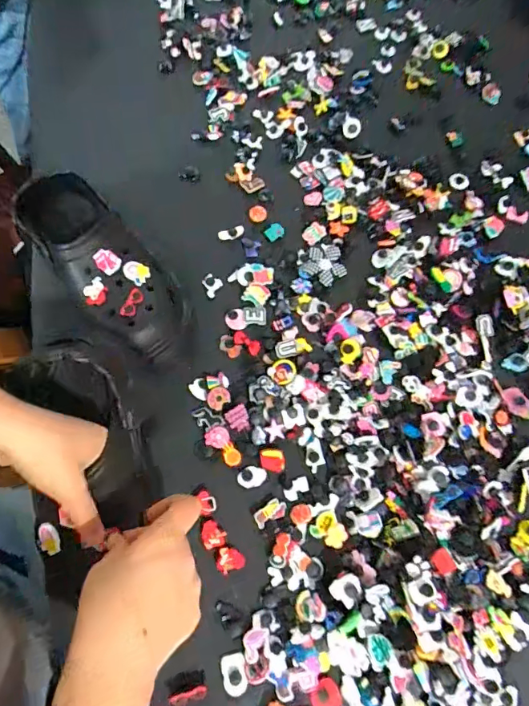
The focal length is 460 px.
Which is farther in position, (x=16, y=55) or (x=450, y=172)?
(x=16, y=55)

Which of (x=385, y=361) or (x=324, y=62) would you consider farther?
(x=324, y=62)

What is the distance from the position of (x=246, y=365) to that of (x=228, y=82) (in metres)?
0.43

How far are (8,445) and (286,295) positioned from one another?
1.110 ft

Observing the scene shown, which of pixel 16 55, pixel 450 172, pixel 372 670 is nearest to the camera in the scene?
pixel 372 670

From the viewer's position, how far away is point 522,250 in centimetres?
58.2

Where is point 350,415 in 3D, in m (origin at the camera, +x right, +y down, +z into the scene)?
(0.092, 0.067, 0.494)

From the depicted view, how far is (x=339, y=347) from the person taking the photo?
1.727ft

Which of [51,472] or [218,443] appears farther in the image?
[218,443]

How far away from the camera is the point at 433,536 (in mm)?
452

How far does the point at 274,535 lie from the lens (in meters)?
0.46

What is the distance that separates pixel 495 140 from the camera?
650mm

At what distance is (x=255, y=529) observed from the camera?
18.12 inches

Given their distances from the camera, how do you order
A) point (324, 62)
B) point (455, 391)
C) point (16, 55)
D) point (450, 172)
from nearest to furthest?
point (455, 391), point (450, 172), point (324, 62), point (16, 55)

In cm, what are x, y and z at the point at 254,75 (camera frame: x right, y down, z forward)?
(-1.5, -40.6, 67.5)

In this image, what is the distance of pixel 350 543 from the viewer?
0.46 metres

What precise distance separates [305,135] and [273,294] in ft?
0.84

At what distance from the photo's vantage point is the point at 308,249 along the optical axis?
22.66 inches

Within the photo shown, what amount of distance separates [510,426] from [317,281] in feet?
0.88

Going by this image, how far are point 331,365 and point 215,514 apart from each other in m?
0.20

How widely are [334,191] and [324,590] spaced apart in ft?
1.54

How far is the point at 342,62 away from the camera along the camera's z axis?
0.70 m

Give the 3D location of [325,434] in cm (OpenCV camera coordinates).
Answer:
(6.5, 8.6, 49.1)
